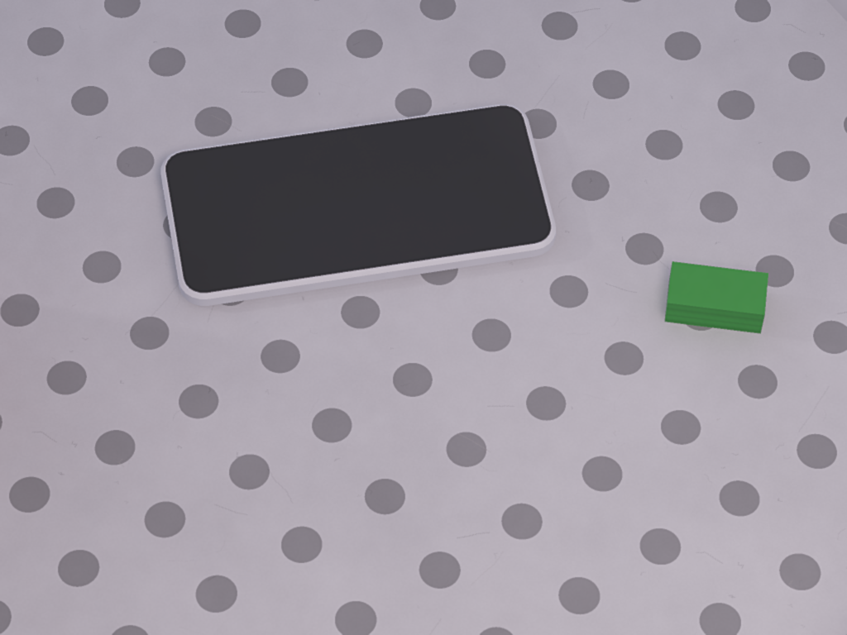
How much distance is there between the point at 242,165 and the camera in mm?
1119

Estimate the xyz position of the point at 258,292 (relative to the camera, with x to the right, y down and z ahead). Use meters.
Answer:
(-0.067, -0.010, 1.088)

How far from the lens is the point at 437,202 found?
1.110 meters

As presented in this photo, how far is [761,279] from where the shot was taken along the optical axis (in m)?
1.084

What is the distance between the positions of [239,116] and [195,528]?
0.199m

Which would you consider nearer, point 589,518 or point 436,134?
point 589,518

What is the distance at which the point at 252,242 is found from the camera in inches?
43.23

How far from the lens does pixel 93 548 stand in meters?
1.031

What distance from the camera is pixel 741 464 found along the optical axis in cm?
105.4

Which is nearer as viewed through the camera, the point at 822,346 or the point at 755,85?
the point at 822,346

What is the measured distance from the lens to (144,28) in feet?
3.830

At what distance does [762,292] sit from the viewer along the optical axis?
3.545 ft

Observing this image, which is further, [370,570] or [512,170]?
[512,170]

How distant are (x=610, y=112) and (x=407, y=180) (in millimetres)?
96

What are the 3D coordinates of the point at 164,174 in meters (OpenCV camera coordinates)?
(-0.108, -0.060, 1.116)

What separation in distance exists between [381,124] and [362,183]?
0.031 metres

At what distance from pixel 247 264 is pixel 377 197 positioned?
6.3 cm
